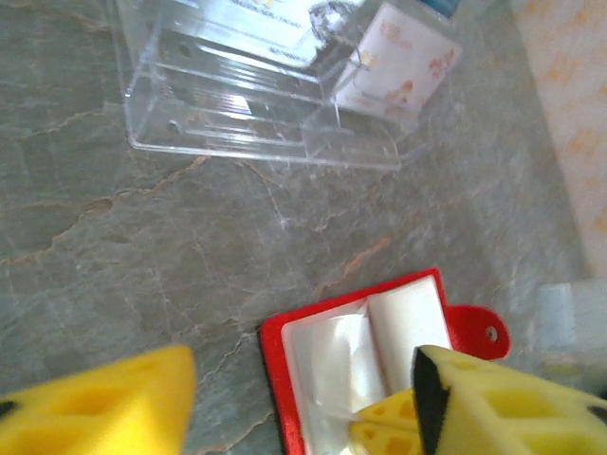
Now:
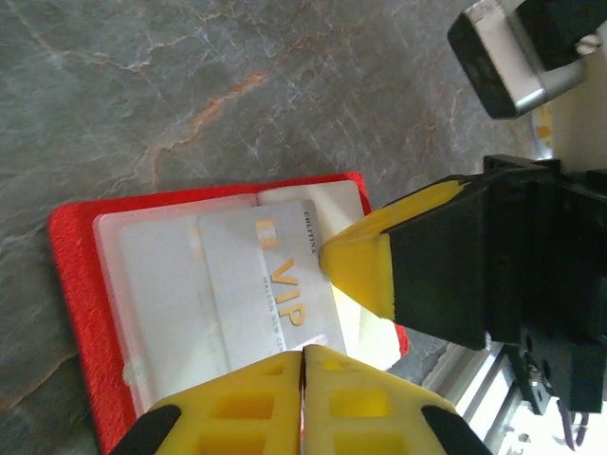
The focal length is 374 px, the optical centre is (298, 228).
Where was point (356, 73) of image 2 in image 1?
[444, 240]
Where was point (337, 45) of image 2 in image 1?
[434, 218]
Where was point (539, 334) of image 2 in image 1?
moved
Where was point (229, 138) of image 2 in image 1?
[362, 283]
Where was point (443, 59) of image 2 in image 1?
[508, 231]
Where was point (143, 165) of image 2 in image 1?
[314, 296]
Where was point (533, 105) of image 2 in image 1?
moved
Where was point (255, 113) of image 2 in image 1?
[379, 266]
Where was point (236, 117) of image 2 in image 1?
[368, 268]
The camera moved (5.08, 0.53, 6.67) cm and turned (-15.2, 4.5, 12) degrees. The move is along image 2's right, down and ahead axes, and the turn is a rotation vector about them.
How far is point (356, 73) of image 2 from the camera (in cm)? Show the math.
In image 1: (444, 240)
Lens distortion: small
With the camera's turn undone = (444, 240) rotated by (15.2, -4.5, -12) degrees = (405, 113)
Shift in x = 405 - 356 = 49 px
Pixels from centre = 405 - 298 = 107 px
Depth = (focal length * move right - pixels from centre * move ahead) / shift = (374 * 5.08 - 107 * 6.67) / 49 = (1899.92 - 713.69) / 49 = 1186.23 / 49 = 24.2 cm
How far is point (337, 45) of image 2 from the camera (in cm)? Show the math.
In image 1: (434, 218)
Lens distortion: small
With the camera's turn undone = (434, 218) rotated by (15.2, -4.5, -12) degrees = (392, 91)
Shift in x = 392 - 337 = 55 px
Pixels from centre = 392 - 298 = 94 px
Depth = (focal length * move right - pixels from centre * move ahead) / shift = (374 * 5.08 - 94 * 6.67) / 55 = (1899.92 - 626.98) / 55 = 1272.94 / 55 = 23.1 cm
